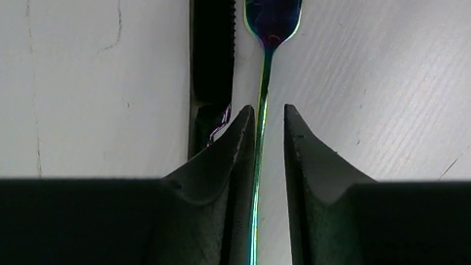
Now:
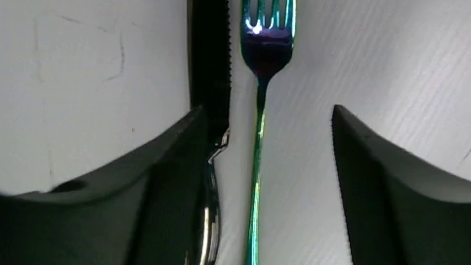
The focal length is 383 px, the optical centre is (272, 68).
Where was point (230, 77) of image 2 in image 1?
[233, 47]
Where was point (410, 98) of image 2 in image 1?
[422, 71]
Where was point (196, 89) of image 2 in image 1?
[198, 59]
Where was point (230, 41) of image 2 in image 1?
[234, 7]
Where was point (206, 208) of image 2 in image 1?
hidden
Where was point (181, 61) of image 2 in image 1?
[182, 29]
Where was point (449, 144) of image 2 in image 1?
[460, 121]
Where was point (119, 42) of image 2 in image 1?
[117, 8]
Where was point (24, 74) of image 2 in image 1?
[14, 43]
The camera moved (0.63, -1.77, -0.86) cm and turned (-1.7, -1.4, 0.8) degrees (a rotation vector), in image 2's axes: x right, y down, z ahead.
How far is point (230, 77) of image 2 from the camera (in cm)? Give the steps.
Same point in image 1: (233, 47)
Lens distortion: small
Corrected for the turn = (233, 47) rotated by (1.7, 1.4, -0.8) degrees = (242, 36)
Parallax in y = 36 − 77 = -41 px
Pixels from centre = 36 − 68 = -32 px
Depth = (focal length × move down − pixels from centre × move ahead) ÷ parallax = (383 × (-1.77) − (-32) × (-0.86)) ÷ (-41) = (-677.91 − 27.52) ÷ (-41) = -705.43 ÷ (-41) = 17.2 cm
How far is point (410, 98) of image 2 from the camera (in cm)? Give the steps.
Same point in image 1: (422, 71)
Lens distortion: small
Corrected for the turn = (422, 71) rotated by (1.7, 1.4, -0.8) degrees = (433, 57)
Parallax in y = 57 − 98 = -41 px
Pixels from centre = 57 − 68 = -11 px
Depth = (focal length × move down − pixels from centre × move ahead) ÷ parallax = (383 × (-1.77) − (-11) × (-0.86)) ÷ (-41) = (-677.91 − 9.46) ÷ (-41) = -687.37 ÷ (-41) = 16.8 cm
